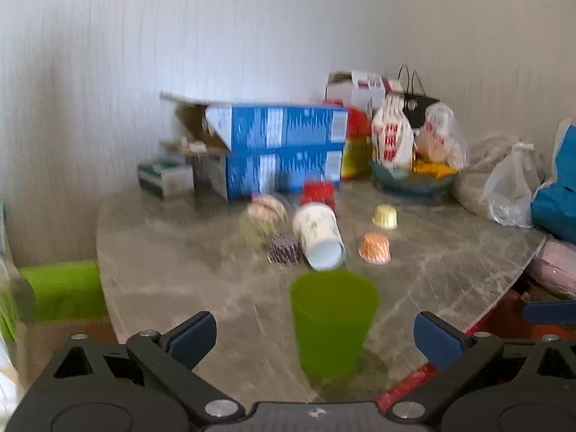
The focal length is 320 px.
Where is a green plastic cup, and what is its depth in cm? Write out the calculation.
Location: (334, 306)
Edge pixels: (294, 328), (372, 320)
Size in the image = √((372 - 294)² + (328 - 320)²) = 78 px
Physical size ≈ 6.3 cm
Depth = focal length · physical size / size in the image = 320 · 6.3 / 78 = 25.8 cm
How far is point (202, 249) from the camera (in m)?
0.47
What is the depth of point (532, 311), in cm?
21.0
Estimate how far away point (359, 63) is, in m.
1.03
